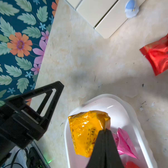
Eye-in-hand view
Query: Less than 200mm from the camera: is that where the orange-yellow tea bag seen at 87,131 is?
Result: Yes
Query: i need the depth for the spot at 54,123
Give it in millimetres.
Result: 357mm
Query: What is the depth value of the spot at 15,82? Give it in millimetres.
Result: 519mm
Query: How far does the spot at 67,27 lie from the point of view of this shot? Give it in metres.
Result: 0.383m
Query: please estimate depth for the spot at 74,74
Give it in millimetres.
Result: 317mm
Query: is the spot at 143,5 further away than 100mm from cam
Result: Yes
